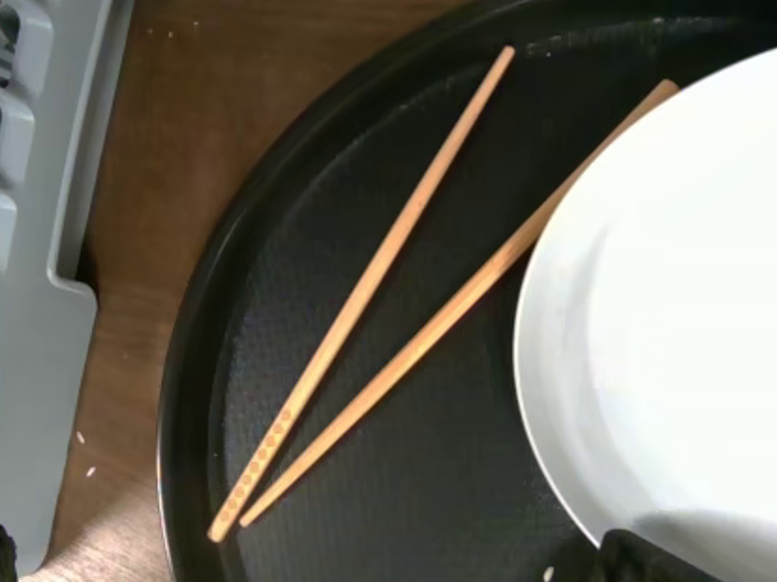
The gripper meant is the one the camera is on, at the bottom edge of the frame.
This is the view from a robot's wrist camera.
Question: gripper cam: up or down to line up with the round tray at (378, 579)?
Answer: down

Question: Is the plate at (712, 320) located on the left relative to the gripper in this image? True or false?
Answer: false

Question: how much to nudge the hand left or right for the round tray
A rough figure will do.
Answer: 3 cm to the right

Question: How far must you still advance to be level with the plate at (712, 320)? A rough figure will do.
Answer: 12 cm

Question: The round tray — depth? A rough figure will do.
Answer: 25 cm

